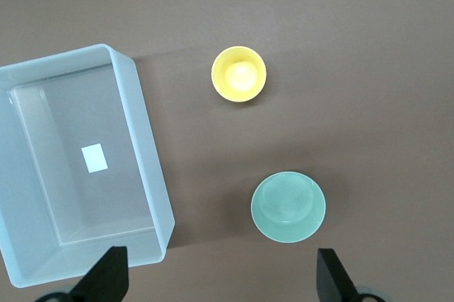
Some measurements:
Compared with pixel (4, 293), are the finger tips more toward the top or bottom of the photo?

top

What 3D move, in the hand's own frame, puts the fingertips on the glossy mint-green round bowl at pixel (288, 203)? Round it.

right: 9 centimetres, down: 10 centimetres and forward: 39 centimetres

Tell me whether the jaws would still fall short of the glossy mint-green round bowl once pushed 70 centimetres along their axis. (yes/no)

no

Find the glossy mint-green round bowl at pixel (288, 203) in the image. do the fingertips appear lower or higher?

lower

